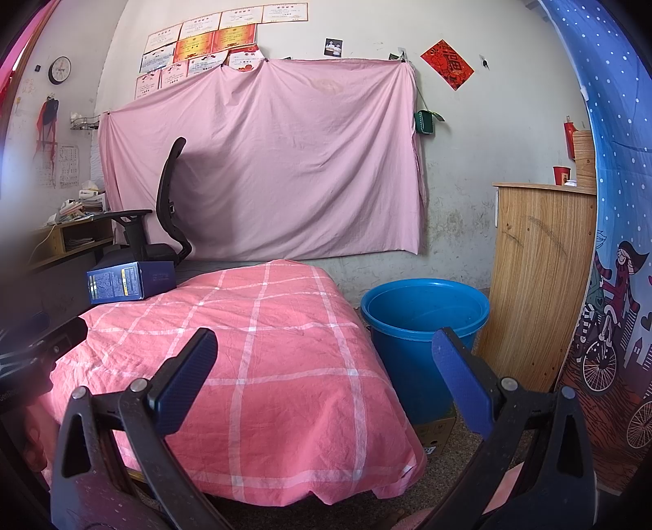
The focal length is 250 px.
I need the actual distance from pixel (281, 213) to pixel (393, 239), not the on-screen one.
around 60.1 cm

Roughly how far is pixel (216, 170) from pixel (351, 254) in the actual scene?
around 83.0 cm

Checking: how far is pixel (305, 63) from pixel (353, 46)?
around 32.3 cm

I'd like the distance from the camera to pixel (271, 210).
around 119.8 cm

Along the viewing direction, how far away is pixel (353, 46)?
around 103.0 cm

Give me the range from the camera to pixel (393, 239).
around 129.4 cm

